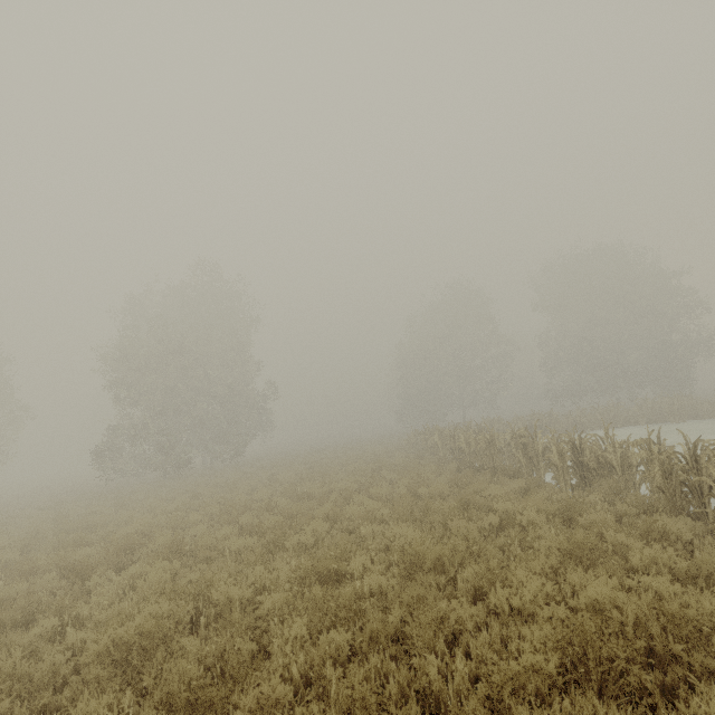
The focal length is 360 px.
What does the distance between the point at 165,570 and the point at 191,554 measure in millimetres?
1943

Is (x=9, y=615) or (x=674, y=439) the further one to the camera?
(x=674, y=439)

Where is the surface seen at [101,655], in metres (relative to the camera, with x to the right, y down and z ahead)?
(-3.31, 3.85, 4.62)

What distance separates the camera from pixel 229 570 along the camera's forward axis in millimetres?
6844

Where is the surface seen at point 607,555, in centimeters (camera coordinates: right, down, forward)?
(364, 289, 521)

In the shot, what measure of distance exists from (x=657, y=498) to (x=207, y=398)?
1035 inches

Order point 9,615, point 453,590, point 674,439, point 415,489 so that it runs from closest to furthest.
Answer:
point 453,590 < point 9,615 < point 415,489 < point 674,439

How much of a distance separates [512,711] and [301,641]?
2.46 meters

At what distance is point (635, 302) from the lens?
33562 millimetres

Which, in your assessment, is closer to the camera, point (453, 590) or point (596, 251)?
point (453, 590)

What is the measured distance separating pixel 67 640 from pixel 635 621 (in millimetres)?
7312

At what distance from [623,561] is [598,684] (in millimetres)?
2435

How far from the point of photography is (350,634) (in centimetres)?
424

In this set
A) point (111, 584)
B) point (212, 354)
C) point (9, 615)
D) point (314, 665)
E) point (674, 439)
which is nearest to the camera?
point (314, 665)

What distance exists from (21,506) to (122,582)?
21.0 meters

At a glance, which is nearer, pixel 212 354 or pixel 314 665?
pixel 314 665

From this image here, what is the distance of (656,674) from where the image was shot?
334cm

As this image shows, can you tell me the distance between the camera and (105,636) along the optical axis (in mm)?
4402

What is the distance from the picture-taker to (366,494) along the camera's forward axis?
1266 cm

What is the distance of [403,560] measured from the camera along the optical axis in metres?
6.22

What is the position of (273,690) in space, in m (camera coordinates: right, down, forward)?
(-0.85, 3.36, 3.60)

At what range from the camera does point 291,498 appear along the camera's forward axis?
13.1m
